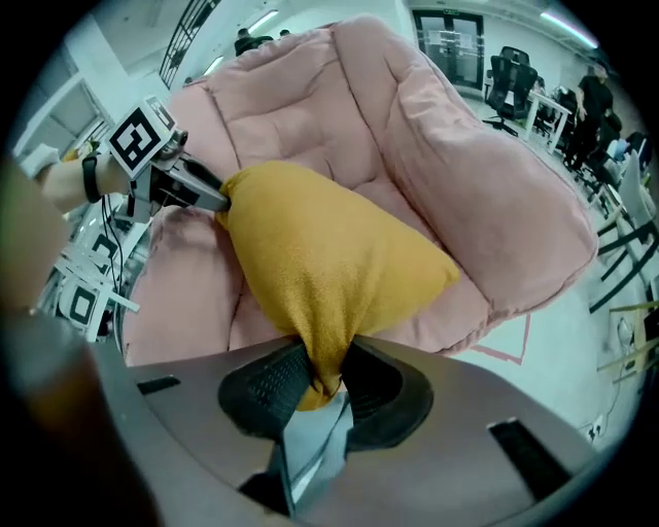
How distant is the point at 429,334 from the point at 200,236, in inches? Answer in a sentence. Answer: The Euclidean distance from the point at 200,236 to the point at 429,334 measures 15in.
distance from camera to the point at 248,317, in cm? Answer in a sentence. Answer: The point at 248,317 lies at roughly 23cm from the camera.
